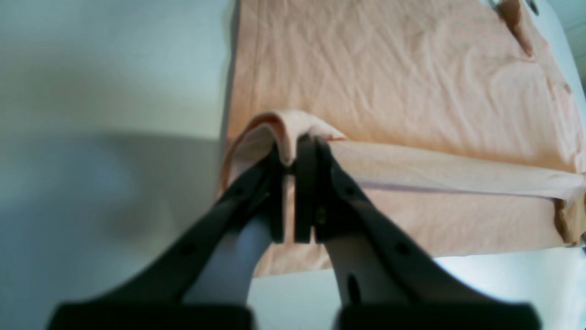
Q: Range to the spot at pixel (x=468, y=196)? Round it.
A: Its depth is about 10 in.
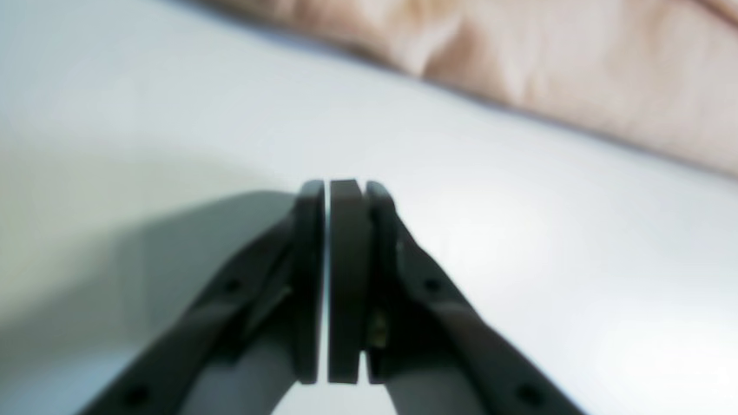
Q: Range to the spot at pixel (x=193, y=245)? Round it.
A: Its depth is about 5 in.
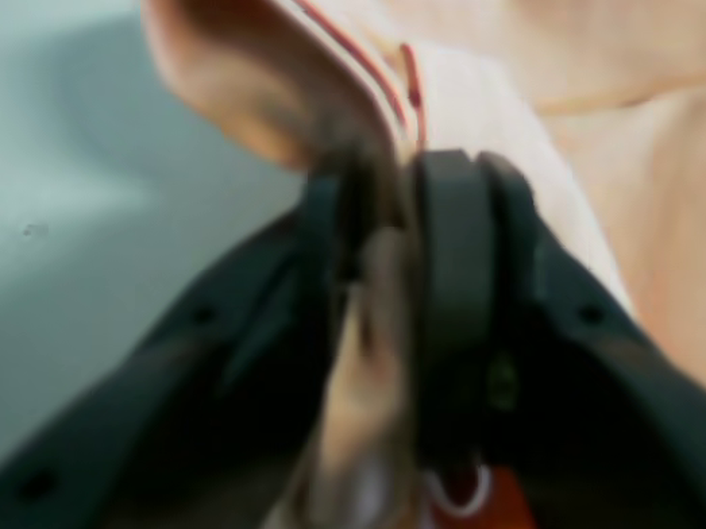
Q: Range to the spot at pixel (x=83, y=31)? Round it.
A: Its depth is about 7 in.
